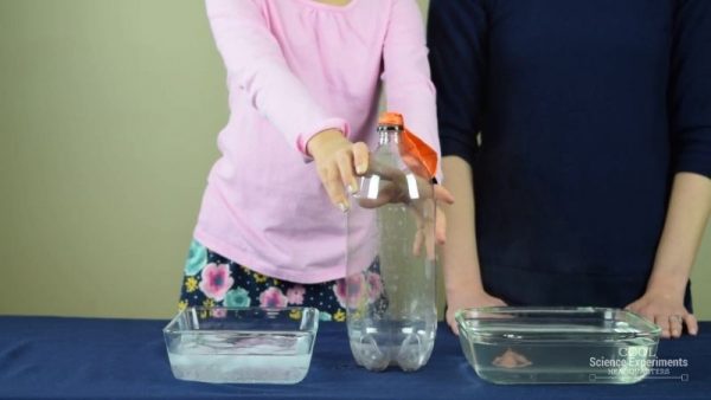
How far back from the lens is the glass baking dish @ (x=557, y=344)? 1.38 m
Estimate how far from the lens pixel (x=300, y=231) is. 1.88 m
Give me the depth of pixel (x=524, y=181). 2.03 m
what is distance of pixel (x=629, y=88) to the camera 2.00 m
Distance of pixel (x=629, y=88) relative to the glass baking dish @ (x=557, y=344)? 0.76 m
Give the depth of pixel (x=657, y=143) relative to the camera. 2.01 m
Now find how far pixel (x=300, y=231) is from pixel (x=524, y=181). 0.42 m
